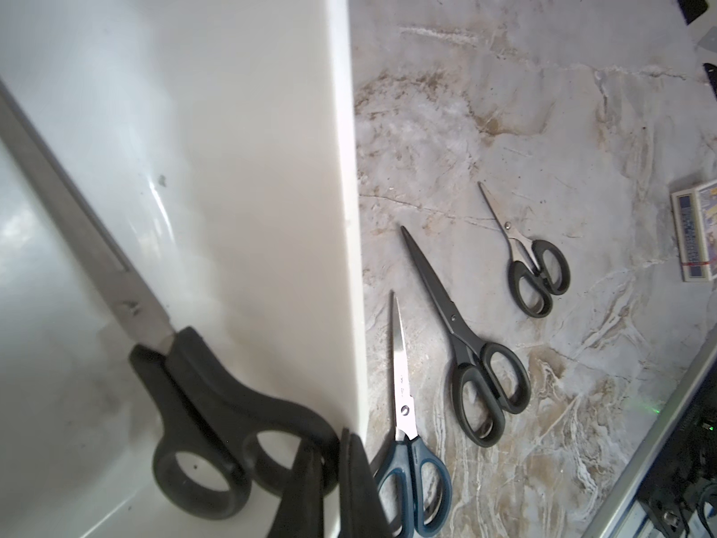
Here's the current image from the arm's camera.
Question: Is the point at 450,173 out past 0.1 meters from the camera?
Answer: Yes

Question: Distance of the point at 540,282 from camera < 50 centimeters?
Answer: Yes

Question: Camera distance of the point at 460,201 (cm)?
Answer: About 23.8 centimeters

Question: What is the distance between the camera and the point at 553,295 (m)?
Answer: About 0.275 meters

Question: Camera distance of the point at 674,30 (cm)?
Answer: About 34.1 centimeters

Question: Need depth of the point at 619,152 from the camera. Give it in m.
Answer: About 0.309 meters

